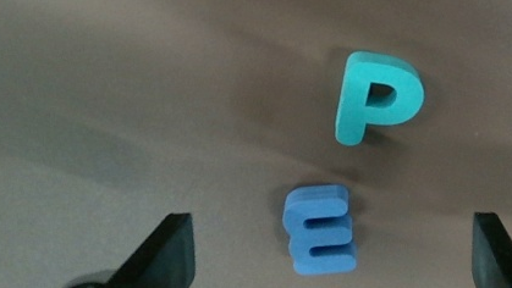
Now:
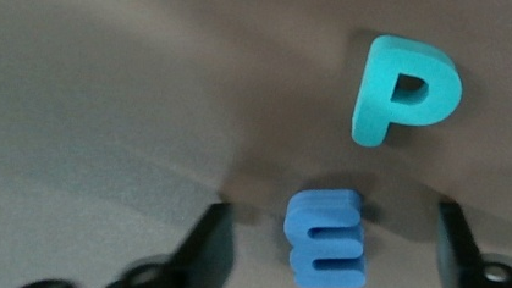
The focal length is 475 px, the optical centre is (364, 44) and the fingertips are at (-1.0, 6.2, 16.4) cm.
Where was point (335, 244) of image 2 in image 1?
[328, 233]
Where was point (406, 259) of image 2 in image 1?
[390, 242]
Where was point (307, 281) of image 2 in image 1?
[305, 267]
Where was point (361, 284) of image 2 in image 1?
[352, 268]
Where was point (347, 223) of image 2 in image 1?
[337, 213]
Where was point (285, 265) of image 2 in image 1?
[285, 253]
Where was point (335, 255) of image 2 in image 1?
[329, 242]
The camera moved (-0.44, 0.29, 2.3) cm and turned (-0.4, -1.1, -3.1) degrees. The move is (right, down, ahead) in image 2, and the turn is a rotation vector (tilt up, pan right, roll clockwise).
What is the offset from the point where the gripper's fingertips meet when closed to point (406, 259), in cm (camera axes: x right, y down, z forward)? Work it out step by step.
Same point in image 1: (390, 242)
Lens distortion: small
Corrected for the turn = (390, 242) rotated by (0.4, 1.1, 3.1) degrees = (388, 240)
Parallax in y = 240 - 259 = -19 px
Pixels from centre = 240 - 44 = 196 px
Depth = (focal length × move down - pixels from centre × move ahead) / parallax = (475 × 0.29 - 196 × 2.3) / (-19) = (137.75 - 450.8) / (-19) = -313.05 / (-19) = 16.5 cm
Right of the camera = (x - centre x) × depth / focal length = (406 - 364) × 16.5 / 475 = 1.5 cm
Down from the camera = (y - centre y) × depth / focal length = (259 - 44) × 16.5 / 475 = 7.5 cm
From the fingertips = (right, down, depth) - fingertips = (1.5, 7.5, 16.5) - (-1.0, 6.2, 16.4) = (2.5, 1.3, 0.1) cm
Would the fingertips close on that exact spot? maybe
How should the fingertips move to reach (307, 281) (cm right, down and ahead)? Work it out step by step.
Same point in image 1: (305, 267)
Lens distortion: small
Corrected for the turn = (305, 267) rotated by (0.4, 1.1, 3.1) degrees = (303, 259)
Parallax in y = 259 - 281 = -22 px
Pixels from centre = 259 - 44 = 215 px
Depth = (focal length × move down - pixels from centre × move ahead) / parallax = (475 × 0.29 - 215 × 2.3) / (-22) = (137.75 - 494.5) / (-22) = -356.75 / (-22) = 16.2 cm
Right of the camera = (x - centre x) × depth / focal length = (307 - 364) × 16.2 / 475 = -1.9 cm
Down from the camera = (y - centre y) × depth / focal length = (281 - 44) × 16.2 / 475 = 8.1 cm
From the fingertips = (right, down, depth) - fingertips = (-1.9, 8.1, 16.2) - (-1.0, 6.2, 16.4) = (-0.9, 1.9, -0.2) cm
Would the fingertips close on that exact spot? no
